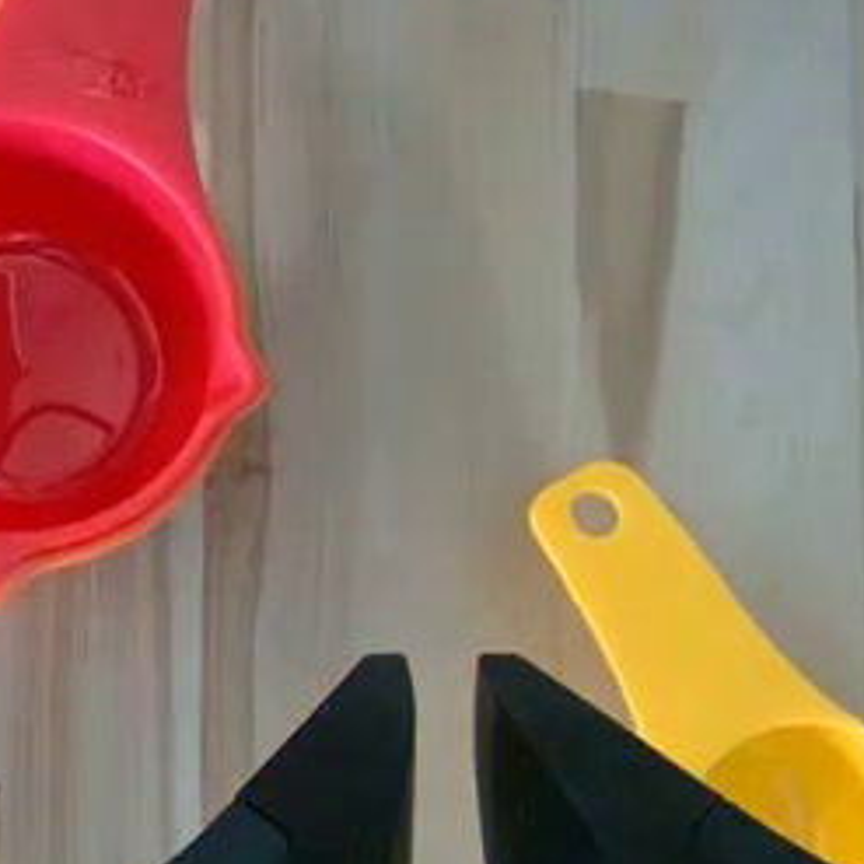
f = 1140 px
[request] If you guide a person sharing the camera's view toward the red handle @ [68, 54] by clock directions, with 12 straight ahead, is it closer to 3 o'clock or 9 o'clock?
[a] 9 o'clock
[b] 3 o'clock
[reply] [a] 9 o'clock
[request] Packing a shelf left to right in the order shown in the photo, does the red cup go in after or before the yellow handle @ [711, 680]?
[a] after
[b] before
[reply] [b] before
[request] In the camera view, does sliding the red cup away from the yellow handle @ [711, 680] mean moving it right or left?
[a] left
[b] right
[reply] [a] left
